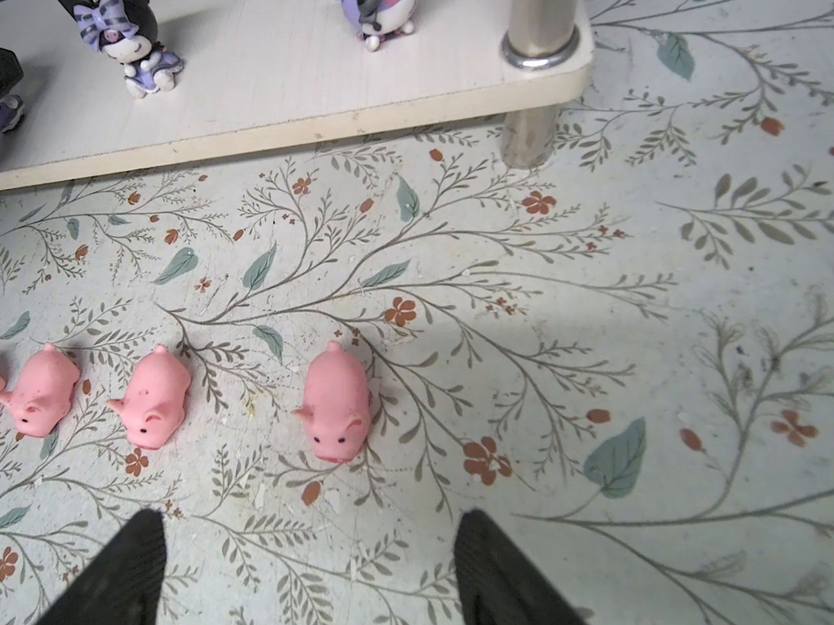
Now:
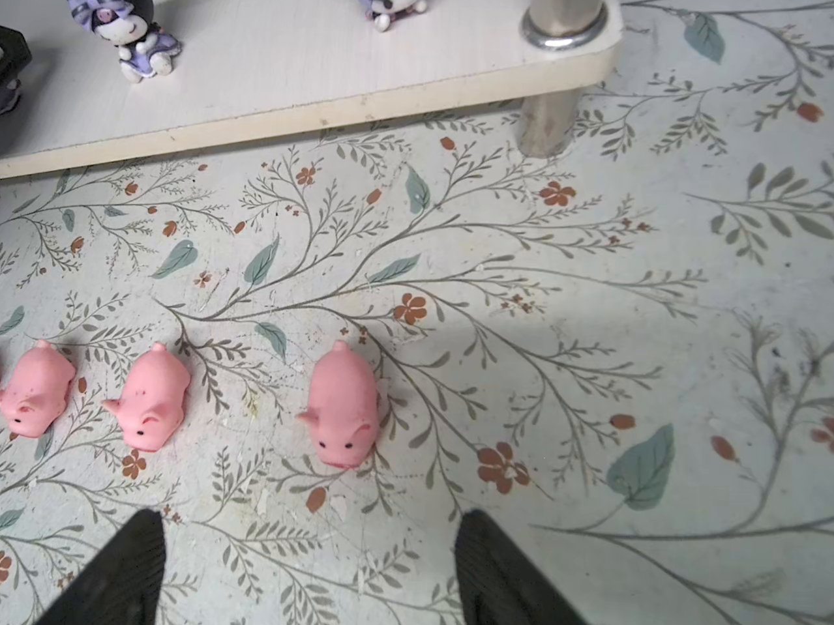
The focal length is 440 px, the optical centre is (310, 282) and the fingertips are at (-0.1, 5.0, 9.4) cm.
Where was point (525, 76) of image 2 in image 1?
[504, 94]
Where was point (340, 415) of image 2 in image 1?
[334, 412]
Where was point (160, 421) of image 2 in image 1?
[163, 419]
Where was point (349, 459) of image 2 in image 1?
[342, 453]
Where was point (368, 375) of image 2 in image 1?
[361, 375]
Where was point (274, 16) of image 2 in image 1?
[271, 36]
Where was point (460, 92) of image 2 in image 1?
[445, 108]
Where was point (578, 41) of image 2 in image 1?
[553, 61]
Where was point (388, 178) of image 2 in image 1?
[380, 188]
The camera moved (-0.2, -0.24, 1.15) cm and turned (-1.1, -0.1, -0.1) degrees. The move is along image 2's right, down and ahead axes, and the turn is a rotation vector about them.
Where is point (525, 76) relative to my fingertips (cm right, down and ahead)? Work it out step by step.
Match in image 1: (504, 94)
Lens distortion: small
With the camera's turn undone = (504, 94) rotated by (1.1, 0.1, 0.1) degrees = (507, 84)
Shift in x = 507 - 525 = -18 px
Pixels from centre = 507 - 310 = 197 px
Depth = (focal length * move right - pixels from centre * move ahead) / shift = (440 * (-0.2) - 197 * 1.15) / (-18) = (-88 - 226.55) / (-18) = -314.55 / (-18) = 17.5 cm
Right of the camera ≈ 8.6 cm
Down from the camera ≈ -7.7 cm
From the fingertips = (right, down, depth) - fingertips = (8.6, -7.7, 17.5) - (-0.1, 5.0, 9.4) = (8.7, -12.7, 8.1) cm
Between the fingers? no
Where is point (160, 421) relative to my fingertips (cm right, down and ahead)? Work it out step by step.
Match in image 1: (163, 419)
Lens distortion: small
With the camera's turn undone = (163, 419) rotated by (1.1, 0.1, 0.1) degrees = (164, 409)
Shift in y = 409 - 421 = -12 px
Pixels from centre = 409 - 282 = 127 px
Depth = (focal length * move down - pixels from centre * move ahead) / shift = (440 * (-0.24) - 127 * 1.15) / (-12) = (-105.6 - 146.05) / (-12) = -251.65 / (-12) = 21.0 cm
Right of the camera ≈ -7.2 cm
Down from the camera ≈ 6.2 cm
From the fingertips = (right, down, depth) - fingertips = (-7.2, 6.2, 21.0) - (-0.1, 5.0, 9.4) = (-7.1, 1.2, 11.6) cm
Between the fingers? no
